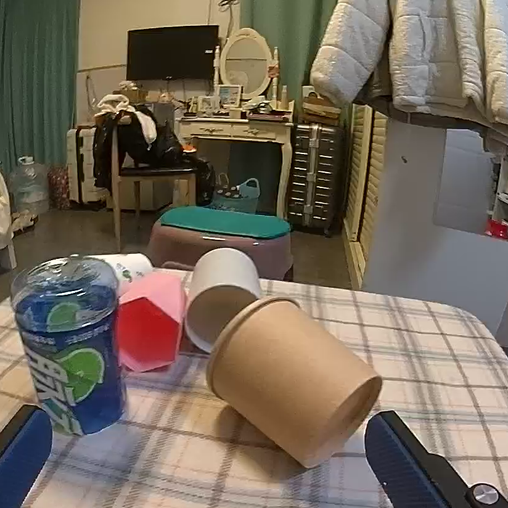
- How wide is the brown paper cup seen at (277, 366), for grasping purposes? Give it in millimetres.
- 73 millimetres
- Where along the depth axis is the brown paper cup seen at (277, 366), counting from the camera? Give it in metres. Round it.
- 0.22 metres, roughly.
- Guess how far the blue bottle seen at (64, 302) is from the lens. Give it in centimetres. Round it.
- 21 centimetres from the camera.
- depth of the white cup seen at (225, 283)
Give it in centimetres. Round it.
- Looks like 31 centimetres.
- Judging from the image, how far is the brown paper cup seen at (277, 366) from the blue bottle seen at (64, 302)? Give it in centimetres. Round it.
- It's about 13 centimetres.
